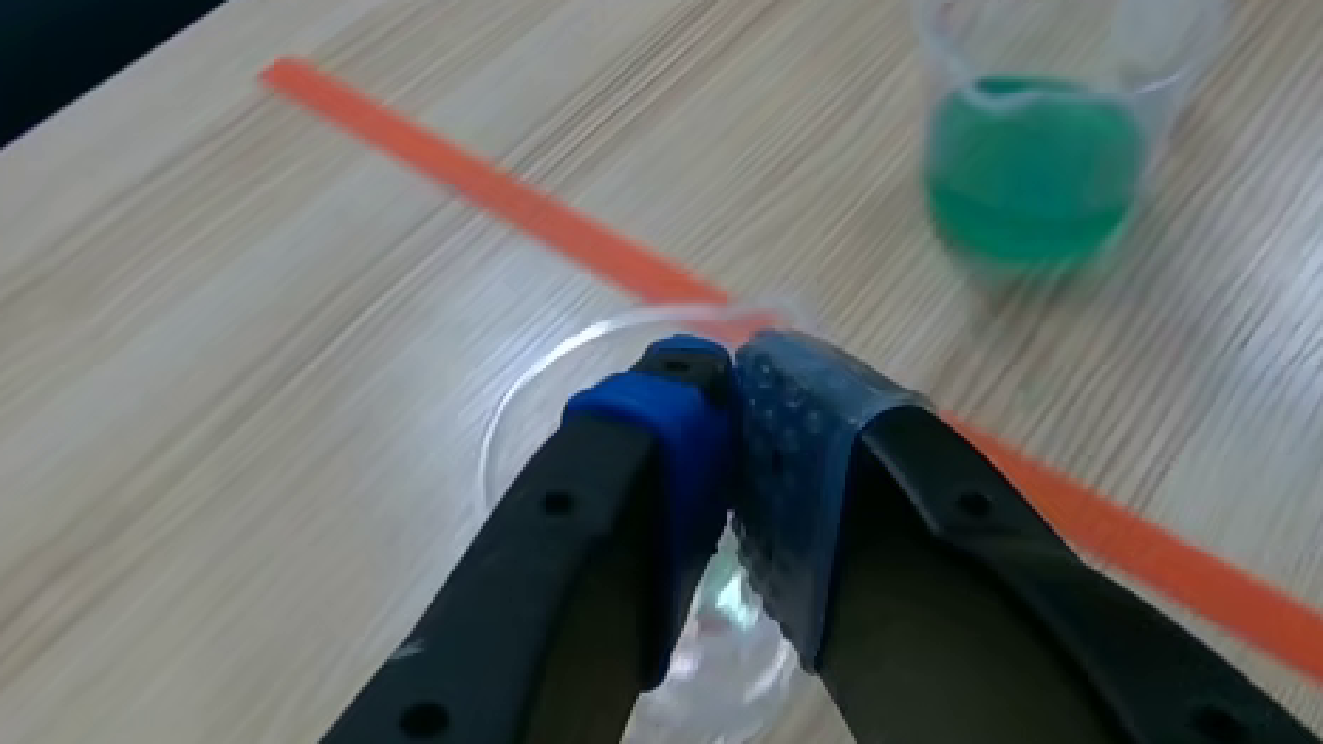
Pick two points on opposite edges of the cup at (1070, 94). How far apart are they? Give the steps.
Physical size ≈ 7.7 cm
Opposite edges: (934, 100), (1188, 90)
Apparent size = √((1188 - 934)² + (100 - 90)²) = 254 px
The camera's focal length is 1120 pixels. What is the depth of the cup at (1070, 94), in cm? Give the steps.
Depth = focal length × physical size / apparent size = 1120 × 7.7 / 254 = 34.0 cm
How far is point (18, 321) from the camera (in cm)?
43.0
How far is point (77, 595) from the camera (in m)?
0.352
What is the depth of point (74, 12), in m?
0.537
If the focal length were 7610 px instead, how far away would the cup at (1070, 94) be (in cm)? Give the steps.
Depth = focal length × physical size / apparent size = 7610 × 7.7 / 254 = 230.7 cm
